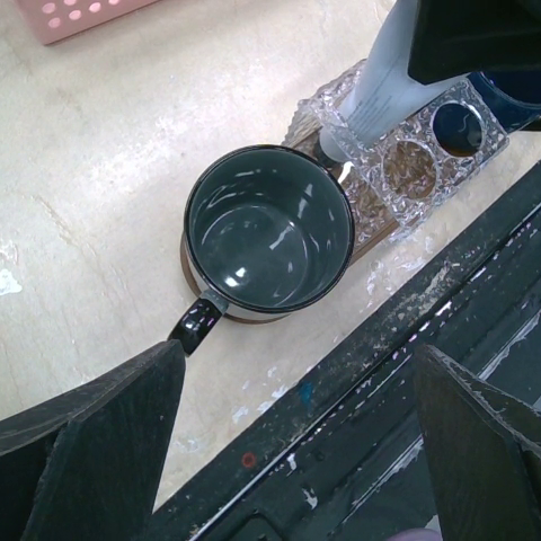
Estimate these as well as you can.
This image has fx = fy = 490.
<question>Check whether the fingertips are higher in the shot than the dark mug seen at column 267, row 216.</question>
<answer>no</answer>
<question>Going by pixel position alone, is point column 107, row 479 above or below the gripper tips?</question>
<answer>below</answer>
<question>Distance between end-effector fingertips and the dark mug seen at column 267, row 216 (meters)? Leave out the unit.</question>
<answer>0.192</answer>
